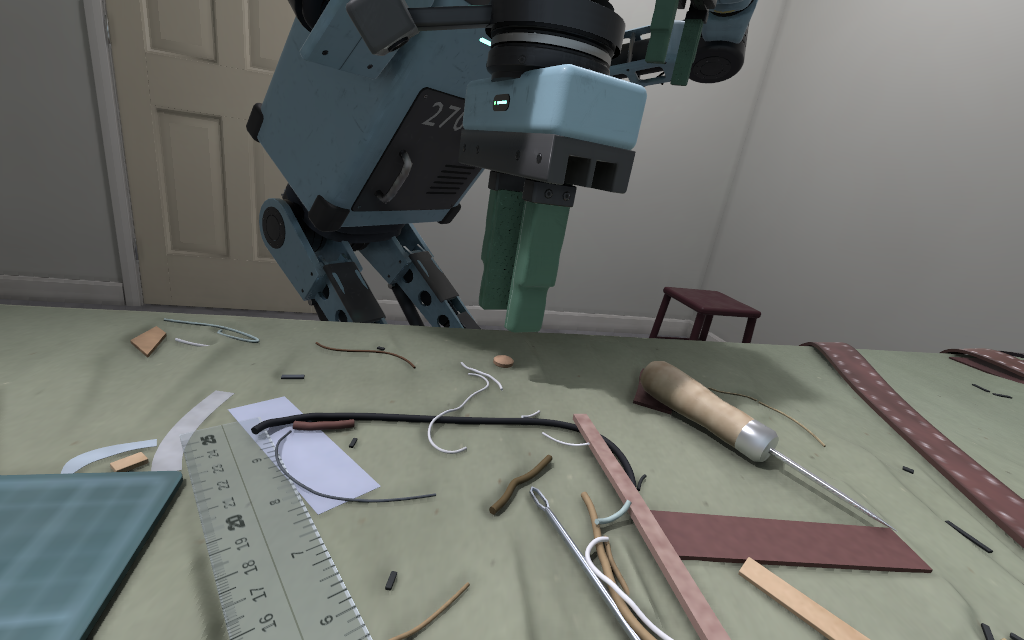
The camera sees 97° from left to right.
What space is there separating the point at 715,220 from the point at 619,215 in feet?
1.873

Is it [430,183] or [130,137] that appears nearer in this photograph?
[430,183]

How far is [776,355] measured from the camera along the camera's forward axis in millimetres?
392

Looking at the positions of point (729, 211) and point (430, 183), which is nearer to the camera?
point (430, 183)

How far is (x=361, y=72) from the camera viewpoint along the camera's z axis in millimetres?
556

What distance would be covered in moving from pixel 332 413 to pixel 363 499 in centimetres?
5.6

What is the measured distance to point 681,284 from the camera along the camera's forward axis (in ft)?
8.492

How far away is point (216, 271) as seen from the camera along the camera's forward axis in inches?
79.29

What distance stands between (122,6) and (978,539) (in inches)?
96.70

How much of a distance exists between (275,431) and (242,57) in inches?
82.95

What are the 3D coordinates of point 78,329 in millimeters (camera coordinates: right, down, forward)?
(-240, 5, 253)

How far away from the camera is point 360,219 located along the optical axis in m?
0.786

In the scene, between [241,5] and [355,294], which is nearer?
[355,294]

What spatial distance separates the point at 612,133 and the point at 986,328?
1.802 m

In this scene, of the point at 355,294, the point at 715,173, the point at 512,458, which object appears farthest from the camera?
the point at 715,173

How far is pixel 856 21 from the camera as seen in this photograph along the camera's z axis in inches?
71.50

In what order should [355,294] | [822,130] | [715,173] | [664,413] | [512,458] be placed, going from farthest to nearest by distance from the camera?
[715,173], [822,130], [355,294], [664,413], [512,458]

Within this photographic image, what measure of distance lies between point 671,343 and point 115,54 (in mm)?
2268

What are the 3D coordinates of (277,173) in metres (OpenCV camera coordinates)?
(-0.989, -0.618, 1.934)

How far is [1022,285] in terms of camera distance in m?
1.297

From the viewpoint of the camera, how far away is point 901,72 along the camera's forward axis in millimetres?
1642

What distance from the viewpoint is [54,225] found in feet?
5.960

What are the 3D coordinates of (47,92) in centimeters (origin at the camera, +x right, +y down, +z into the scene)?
(-168.8, -82.7, 166.7)
